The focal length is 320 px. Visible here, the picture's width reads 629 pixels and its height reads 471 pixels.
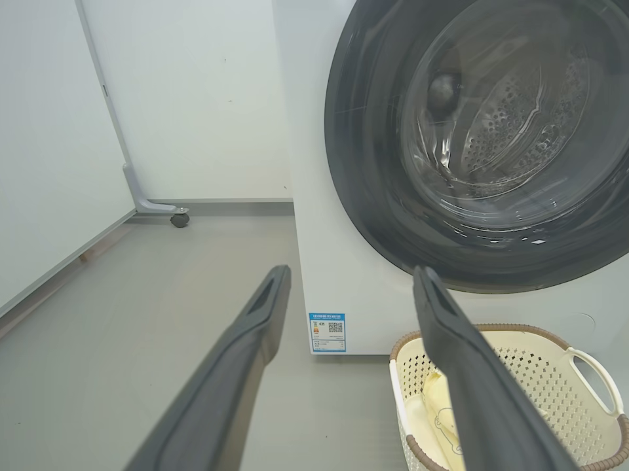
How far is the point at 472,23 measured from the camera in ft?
1.09

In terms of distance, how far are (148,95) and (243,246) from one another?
1.842 ft

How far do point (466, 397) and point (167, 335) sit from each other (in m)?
0.80

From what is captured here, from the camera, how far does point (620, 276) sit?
46.0 cm

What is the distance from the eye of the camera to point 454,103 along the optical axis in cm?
40.3

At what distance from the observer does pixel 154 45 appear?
97.0 centimetres

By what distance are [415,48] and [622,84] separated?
260 millimetres

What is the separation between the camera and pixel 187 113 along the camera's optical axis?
106.7 centimetres

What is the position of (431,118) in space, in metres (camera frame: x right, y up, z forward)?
(0.154, 0.156, 0.409)

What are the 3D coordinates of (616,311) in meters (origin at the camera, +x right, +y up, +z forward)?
(0.523, -0.134, 0.499)

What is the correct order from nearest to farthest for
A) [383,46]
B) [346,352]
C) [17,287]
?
[383,46], [346,352], [17,287]

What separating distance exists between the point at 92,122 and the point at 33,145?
0.21 meters

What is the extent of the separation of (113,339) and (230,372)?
831 mm

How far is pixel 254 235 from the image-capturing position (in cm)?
110.4

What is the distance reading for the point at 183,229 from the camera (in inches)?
46.75

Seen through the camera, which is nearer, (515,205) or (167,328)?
(515,205)

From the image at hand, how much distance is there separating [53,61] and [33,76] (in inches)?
3.18

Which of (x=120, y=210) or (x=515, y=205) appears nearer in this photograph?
(x=515, y=205)

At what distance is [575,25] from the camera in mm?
322

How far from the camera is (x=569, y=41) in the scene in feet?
1.11

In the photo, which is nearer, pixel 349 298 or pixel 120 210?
pixel 349 298

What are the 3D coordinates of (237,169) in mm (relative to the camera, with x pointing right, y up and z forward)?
(-267, 232, 1157)

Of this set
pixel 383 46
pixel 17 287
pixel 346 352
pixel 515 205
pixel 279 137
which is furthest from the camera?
pixel 279 137
